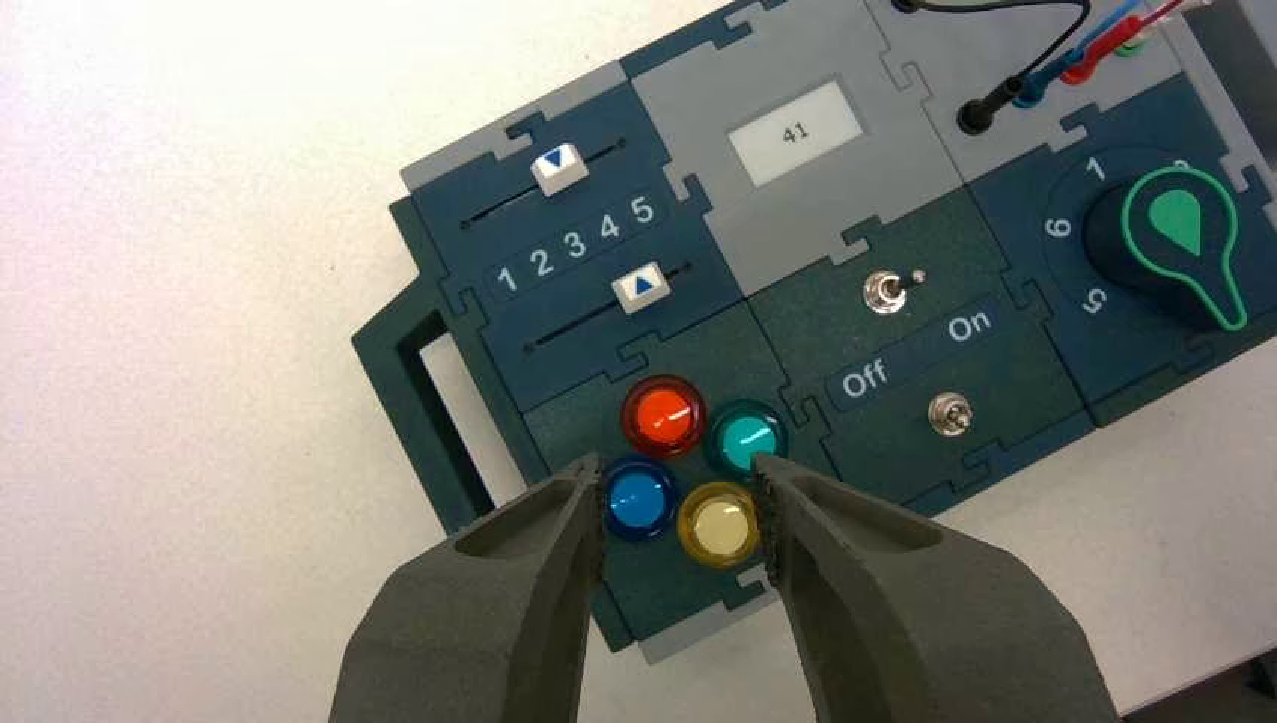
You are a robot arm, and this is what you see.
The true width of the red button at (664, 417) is 3.2 centimeters.
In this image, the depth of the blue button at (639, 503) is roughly 24.7 centimeters.
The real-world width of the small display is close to 2.5 centimeters.
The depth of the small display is 26.2 centimeters.
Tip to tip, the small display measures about 5.0 centimeters.
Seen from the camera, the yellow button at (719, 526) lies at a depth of 24.7 centimeters.
